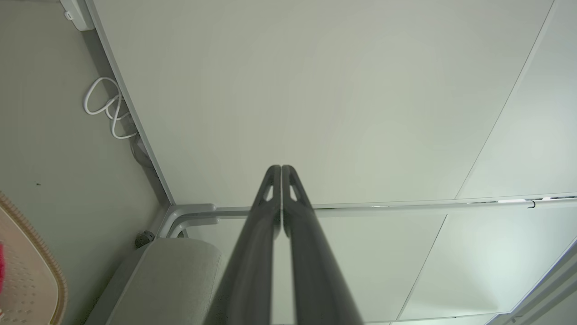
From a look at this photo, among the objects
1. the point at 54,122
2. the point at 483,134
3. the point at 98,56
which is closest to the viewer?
the point at 54,122

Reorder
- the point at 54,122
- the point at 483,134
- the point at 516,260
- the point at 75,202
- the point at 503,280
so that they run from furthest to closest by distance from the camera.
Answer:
the point at 503,280, the point at 516,260, the point at 483,134, the point at 75,202, the point at 54,122

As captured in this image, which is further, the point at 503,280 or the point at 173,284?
the point at 503,280

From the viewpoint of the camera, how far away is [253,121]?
718mm

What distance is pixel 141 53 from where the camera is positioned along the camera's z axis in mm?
593

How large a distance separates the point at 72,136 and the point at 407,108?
953 mm

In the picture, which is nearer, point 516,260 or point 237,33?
point 237,33

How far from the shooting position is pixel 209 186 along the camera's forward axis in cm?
87.4

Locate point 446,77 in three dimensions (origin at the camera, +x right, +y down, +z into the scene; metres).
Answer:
(0.469, -0.253, 0.639)

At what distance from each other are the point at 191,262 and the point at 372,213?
2.347ft

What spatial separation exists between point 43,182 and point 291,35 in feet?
2.255

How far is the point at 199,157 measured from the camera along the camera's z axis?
2.610 ft

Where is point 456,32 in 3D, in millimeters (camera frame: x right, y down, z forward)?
(454, -352, 572)

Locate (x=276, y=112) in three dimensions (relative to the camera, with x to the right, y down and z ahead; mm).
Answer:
(-36, -158, 703)

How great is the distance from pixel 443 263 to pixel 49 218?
158.6 centimetres

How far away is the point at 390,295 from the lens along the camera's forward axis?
1386 millimetres

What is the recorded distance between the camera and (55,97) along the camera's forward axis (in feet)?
1.655

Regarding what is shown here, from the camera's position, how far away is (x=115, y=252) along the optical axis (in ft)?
2.257

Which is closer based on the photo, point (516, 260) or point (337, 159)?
point (337, 159)

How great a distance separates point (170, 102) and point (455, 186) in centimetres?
109.1

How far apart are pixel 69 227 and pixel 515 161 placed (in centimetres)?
144.8

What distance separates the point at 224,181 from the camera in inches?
33.90

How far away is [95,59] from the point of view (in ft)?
2.042
